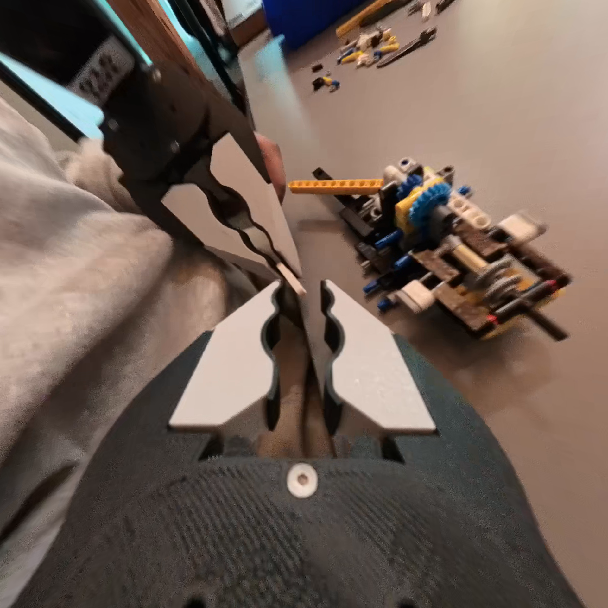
Please report the distance between the lens and pixel (182, 279). (in millimeters) 182
Does the blue container at (306, 19) fall at a range of less than 300 millimetres from the camera? Yes or no? No
How far is pixel (573, 399) from me, looking through this camera? (in millimeters) 114
what depth is pixel (85, 388) at
(in millimeters) 126
